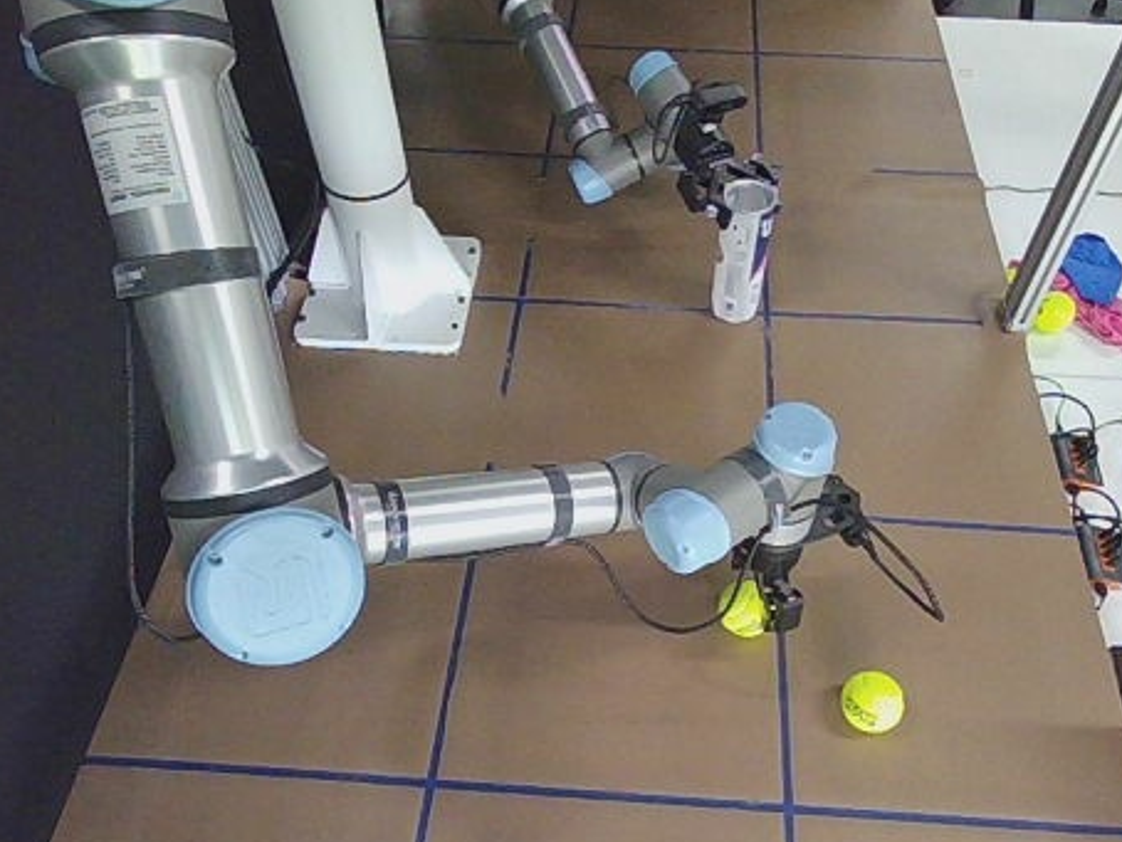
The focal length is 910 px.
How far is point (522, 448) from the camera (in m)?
1.30
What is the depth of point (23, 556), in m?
1.04
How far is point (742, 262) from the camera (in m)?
1.35
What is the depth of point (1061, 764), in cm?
103.8
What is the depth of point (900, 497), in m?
1.26
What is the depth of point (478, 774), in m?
1.03
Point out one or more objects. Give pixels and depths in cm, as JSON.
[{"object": "yellow tennis ball", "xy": [873, 700], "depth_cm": 101.9}, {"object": "blue cloth", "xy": [1091, 262], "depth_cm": 168.1}, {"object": "yellow ball on desk", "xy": [1056, 314], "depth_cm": 154.9}]
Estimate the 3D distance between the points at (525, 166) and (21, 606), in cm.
113.5
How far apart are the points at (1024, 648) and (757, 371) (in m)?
0.55
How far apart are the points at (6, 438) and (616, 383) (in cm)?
78.3
